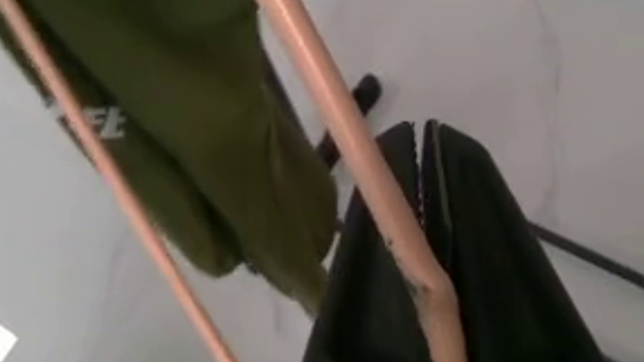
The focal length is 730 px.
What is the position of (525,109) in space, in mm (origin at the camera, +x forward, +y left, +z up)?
(1275, -363, 129)

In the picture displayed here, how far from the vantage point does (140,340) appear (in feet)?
3.99

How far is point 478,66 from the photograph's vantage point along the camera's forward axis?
1.33 metres

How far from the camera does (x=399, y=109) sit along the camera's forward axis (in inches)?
51.79

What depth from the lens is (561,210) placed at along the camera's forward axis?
118.9 centimetres

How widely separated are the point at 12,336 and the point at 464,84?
90.4 centimetres

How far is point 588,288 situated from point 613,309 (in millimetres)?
47

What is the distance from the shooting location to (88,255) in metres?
1.30

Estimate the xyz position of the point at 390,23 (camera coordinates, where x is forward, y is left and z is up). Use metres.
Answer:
(1.401, -0.134, 0.307)

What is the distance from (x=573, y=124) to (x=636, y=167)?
0.13 metres

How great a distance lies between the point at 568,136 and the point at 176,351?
2.477 ft

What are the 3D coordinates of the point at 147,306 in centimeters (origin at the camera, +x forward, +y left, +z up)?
(124.4, 29.3, -21.2)

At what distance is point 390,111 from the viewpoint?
4.321 feet

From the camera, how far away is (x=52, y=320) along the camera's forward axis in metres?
1.26

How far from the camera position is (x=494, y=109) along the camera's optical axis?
50.67 inches

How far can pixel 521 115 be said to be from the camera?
127.1 centimetres
